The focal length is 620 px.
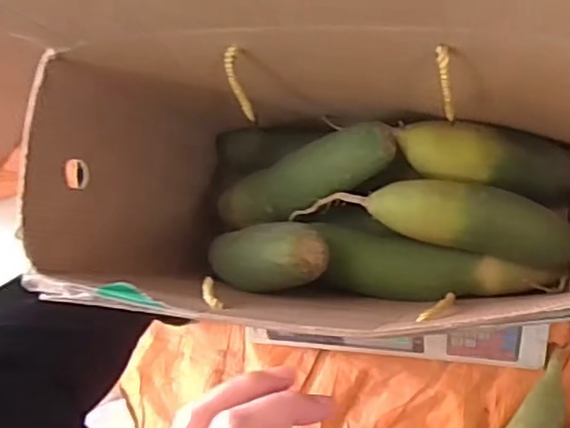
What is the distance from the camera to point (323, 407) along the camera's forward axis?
11.42 inches

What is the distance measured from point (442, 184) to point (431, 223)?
34 millimetres

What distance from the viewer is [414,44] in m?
0.392

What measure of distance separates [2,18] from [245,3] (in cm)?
13.3

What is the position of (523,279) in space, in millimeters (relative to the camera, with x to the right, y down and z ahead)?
(207, 56, 510)

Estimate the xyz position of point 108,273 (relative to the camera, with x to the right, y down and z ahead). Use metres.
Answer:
(-0.127, 0.048, 0.521)

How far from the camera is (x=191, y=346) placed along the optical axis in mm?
799

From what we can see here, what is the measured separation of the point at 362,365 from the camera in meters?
0.702

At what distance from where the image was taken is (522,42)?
0.358m

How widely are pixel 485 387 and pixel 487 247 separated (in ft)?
0.798

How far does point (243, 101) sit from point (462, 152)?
17.8 cm

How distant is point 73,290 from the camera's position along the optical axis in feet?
1.401

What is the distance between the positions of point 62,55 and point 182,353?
45.2 centimetres

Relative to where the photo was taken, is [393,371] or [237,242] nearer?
[237,242]

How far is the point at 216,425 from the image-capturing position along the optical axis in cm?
27.5

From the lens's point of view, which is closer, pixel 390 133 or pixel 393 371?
pixel 390 133

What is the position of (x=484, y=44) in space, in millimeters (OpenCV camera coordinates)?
(124, -105, 377)

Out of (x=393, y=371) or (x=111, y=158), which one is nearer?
(x=111, y=158)

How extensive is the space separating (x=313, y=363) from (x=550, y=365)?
0.888ft

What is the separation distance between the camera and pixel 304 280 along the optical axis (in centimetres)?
48.5

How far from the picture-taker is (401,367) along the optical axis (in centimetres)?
68.5
